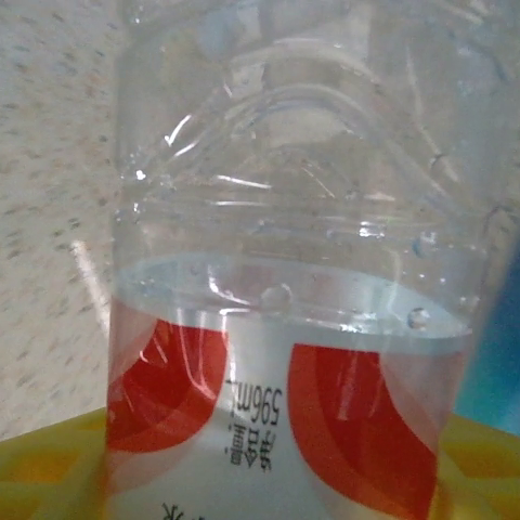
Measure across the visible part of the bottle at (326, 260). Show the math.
Physical size ≈ 14.1 cm
Endpoints: (113, 254), (484, 265)
Size in the image = √((484 - 113)² + (265 - 254)²) = 371 px
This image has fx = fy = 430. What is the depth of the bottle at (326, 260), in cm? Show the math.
Distance from the camera = focal length × physical size / size in the image = 430 × 14.1 / 371 = 16.3 cm
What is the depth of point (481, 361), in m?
0.16
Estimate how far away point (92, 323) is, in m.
0.17
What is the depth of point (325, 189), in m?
0.16
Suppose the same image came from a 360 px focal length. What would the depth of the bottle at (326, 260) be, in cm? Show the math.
Distance from the camera = focal length × physical size / size in the image = 360 × 14.1 / 371 = 13.7 cm
